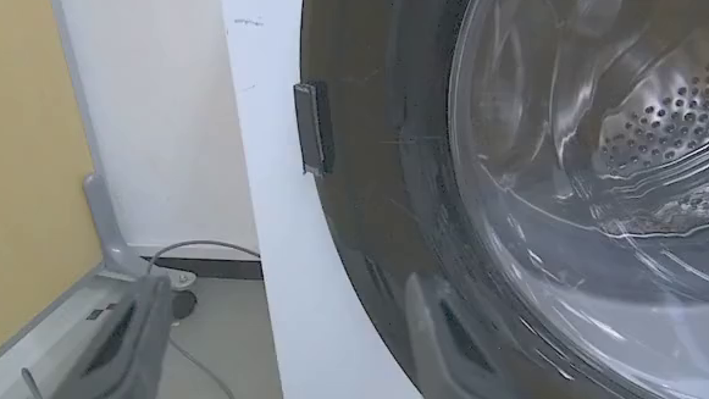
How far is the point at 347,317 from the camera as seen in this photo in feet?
1.61

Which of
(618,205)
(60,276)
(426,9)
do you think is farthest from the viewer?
(60,276)

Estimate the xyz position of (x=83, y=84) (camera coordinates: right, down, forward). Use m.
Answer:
(-0.483, -0.205, 1.052)

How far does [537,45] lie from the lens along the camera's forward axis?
411 millimetres

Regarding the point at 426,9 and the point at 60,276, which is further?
the point at 60,276

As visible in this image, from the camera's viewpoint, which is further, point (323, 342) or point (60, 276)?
point (60, 276)

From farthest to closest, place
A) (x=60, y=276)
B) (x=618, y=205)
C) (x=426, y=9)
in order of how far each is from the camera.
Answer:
1. (x=60, y=276)
2. (x=618, y=205)
3. (x=426, y=9)

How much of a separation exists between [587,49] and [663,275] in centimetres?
17.3

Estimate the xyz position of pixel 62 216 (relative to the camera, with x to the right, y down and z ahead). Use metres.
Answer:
(-0.514, 0.029, 1.018)

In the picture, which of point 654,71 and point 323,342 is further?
point 323,342

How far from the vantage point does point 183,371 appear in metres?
0.92

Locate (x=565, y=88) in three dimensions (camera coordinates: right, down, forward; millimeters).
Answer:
(142, -74, 427)

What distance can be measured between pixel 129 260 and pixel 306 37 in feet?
2.94

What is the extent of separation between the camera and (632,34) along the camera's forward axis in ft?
1.34

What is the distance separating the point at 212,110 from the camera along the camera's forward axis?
1036mm

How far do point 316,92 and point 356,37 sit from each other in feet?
0.13

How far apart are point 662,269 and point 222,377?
66.2cm

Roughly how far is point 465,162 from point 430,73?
72 millimetres

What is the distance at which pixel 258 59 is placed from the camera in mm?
413

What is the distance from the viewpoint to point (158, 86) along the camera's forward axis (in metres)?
1.03

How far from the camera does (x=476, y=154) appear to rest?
0.43m

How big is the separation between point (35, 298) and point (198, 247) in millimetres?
314

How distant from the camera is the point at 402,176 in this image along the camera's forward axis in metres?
0.41
